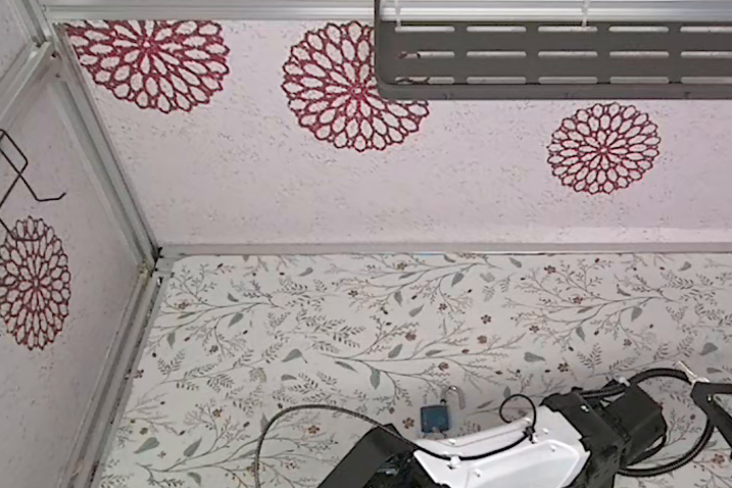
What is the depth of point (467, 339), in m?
1.12
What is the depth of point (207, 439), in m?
1.01
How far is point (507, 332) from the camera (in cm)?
113.7
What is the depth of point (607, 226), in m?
1.26
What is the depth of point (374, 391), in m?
1.06
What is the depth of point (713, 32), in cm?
99.6
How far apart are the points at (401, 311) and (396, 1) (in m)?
0.44
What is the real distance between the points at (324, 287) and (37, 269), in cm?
38.9
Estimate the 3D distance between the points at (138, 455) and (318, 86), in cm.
55.3
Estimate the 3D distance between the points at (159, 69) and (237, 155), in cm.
15.8
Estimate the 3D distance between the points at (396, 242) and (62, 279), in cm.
49.4
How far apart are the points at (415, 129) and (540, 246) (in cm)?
29.6
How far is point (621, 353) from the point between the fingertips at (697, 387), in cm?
40.0
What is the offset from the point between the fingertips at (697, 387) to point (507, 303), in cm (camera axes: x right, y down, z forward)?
-15.7, -8.9, 45.6
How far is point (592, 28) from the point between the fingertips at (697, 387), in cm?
49.8
